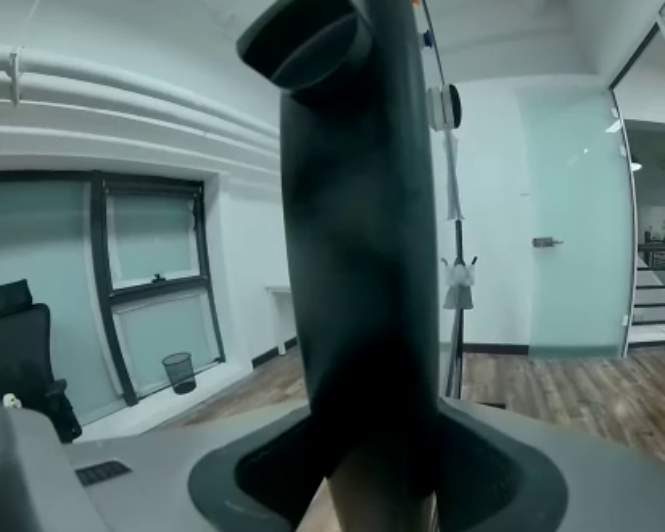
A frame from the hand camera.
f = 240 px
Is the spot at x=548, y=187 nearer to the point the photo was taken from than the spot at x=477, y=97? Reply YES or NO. YES.
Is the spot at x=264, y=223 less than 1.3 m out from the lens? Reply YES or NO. NO.
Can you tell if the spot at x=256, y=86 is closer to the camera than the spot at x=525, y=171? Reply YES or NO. NO.
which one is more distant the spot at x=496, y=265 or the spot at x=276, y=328 The spot at x=276, y=328.
